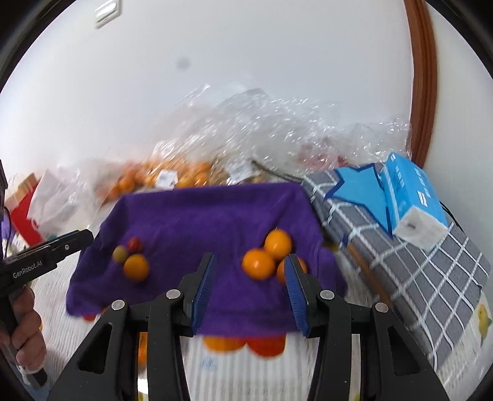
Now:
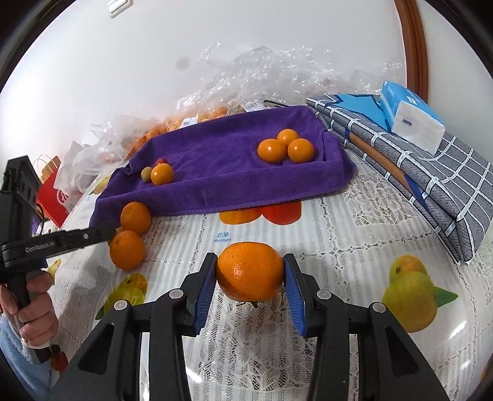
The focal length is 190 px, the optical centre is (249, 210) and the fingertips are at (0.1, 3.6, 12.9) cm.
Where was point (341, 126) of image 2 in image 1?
[340, 228]
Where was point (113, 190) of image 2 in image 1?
[84, 270]
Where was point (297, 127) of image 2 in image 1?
[289, 215]
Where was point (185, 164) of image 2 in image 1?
[160, 249]
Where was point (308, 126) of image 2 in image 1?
[302, 220]
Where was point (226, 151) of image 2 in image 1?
[205, 241]
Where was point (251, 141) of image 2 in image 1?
[235, 231]
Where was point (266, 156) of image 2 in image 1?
[251, 272]
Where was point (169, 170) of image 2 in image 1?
[144, 267]
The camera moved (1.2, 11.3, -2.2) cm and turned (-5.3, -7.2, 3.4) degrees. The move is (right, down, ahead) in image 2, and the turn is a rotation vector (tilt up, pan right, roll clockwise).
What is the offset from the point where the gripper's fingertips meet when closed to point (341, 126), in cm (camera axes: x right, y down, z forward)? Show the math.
Match in image 1: (340, 228)
Lens distortion: too large to triangulate
Depth ≈ 22.5 cm
Right of the camera ≈ 12.8 cm
Down from the camera ≈ -11.8 cm
From the fingertips = (right, down, depth) - fingertips = (12.8, -11.8, 22.5) - (0.1, 3.6, 12.9) = (12.7, -15.4, 9.6) cm
Between the fingers? no
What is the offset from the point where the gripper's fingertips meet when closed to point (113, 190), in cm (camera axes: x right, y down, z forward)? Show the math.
Match in image 1: (84, 270)
Lens distortion: too large to triangulate
Depth ≈ 24.8 cm
Right of the camera ≈ -21.9 cm
Down from the camera ≈ -3.2 cm
From the fingertips = (right, down, depth) - fingertips = (-21.9, -3.2, 24.8) - (0.1, 3.6, 12.9) = (-22.0, -6.8, 11.9) cm
Between the fingers? no
